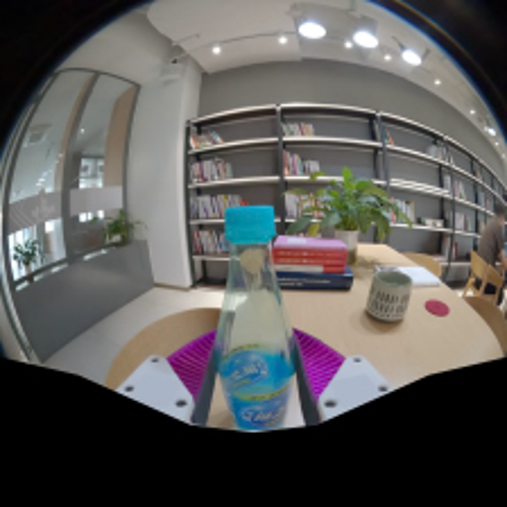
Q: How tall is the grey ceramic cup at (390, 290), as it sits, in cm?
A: I'd say 9 centimetres.
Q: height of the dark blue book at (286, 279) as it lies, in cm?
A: Its top is 4 centimetres up.
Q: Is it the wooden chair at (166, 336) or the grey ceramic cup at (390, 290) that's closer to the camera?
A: Going with the grey ceramic cup.
